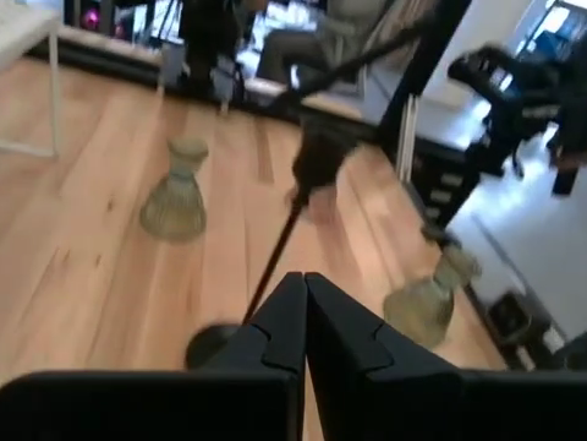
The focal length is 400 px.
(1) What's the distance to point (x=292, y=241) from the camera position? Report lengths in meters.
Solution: Maybe 0.471 meters.
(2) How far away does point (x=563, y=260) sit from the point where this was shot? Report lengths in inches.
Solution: Depth: 108.4 inches.
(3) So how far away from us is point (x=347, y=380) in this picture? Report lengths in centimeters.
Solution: Estimated at 6.7 centimeters.
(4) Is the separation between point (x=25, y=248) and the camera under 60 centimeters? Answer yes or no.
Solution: Yes
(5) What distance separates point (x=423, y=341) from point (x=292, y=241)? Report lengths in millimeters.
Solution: approx 176 millimeters
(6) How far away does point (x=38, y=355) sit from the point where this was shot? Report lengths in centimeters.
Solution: I'd say 26.9 centimeters.
